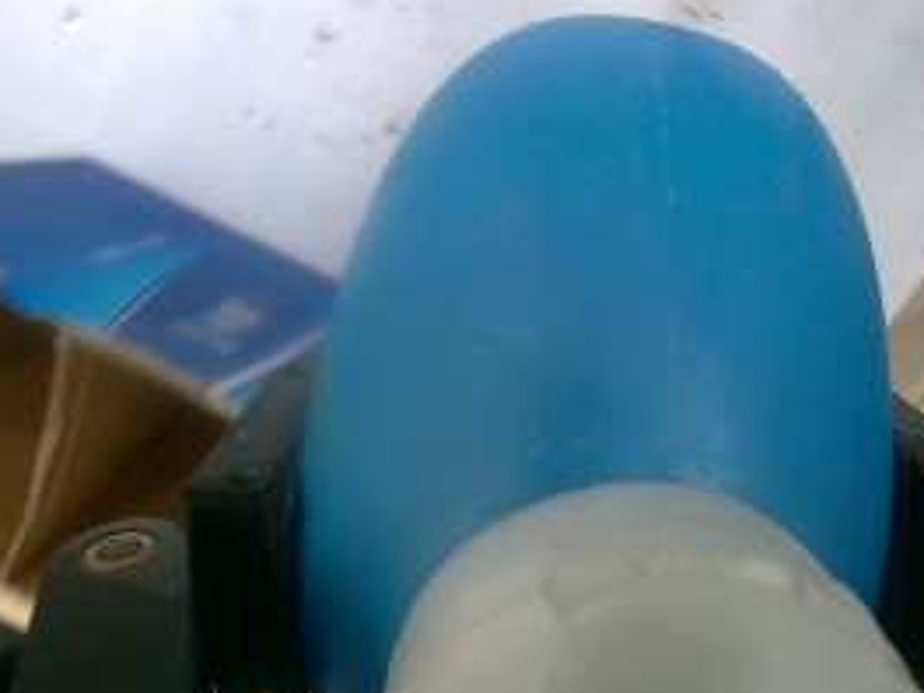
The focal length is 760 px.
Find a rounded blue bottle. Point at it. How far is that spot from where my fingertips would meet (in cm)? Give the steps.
Where the fingertips would meet: at (552, 405), depth ≈ 11.4 cm
Rounded blue bottle: at (607, 320), depth ≈ 7.4 cm
Forward = object depth - fingertip depth = 7.4 - 11.4 = -4.0 cm
Right of the fingertips ≈ 0.2 cm
Down from the fingertips ≈ -1.1 cm
Distance = √(forward² + right² + down²) = √((-4.0)² + 0.2² + (-1.1)²) = 4.2 cm
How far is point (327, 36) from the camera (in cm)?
34.7
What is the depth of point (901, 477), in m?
0.08
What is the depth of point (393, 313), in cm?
8.0
